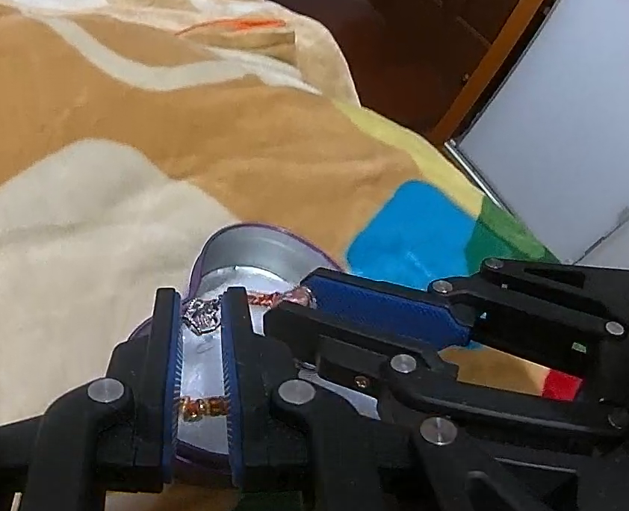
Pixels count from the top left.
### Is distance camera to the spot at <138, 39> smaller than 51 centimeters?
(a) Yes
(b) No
a

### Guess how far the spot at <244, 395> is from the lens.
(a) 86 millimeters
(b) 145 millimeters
a

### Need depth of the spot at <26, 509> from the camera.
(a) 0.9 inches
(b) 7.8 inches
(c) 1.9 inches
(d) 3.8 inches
c

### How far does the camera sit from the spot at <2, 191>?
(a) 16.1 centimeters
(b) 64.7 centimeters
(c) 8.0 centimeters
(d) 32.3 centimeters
a

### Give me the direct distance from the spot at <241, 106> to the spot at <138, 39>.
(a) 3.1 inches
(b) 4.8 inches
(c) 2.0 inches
a

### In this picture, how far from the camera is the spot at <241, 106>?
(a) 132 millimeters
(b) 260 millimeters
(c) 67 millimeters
b

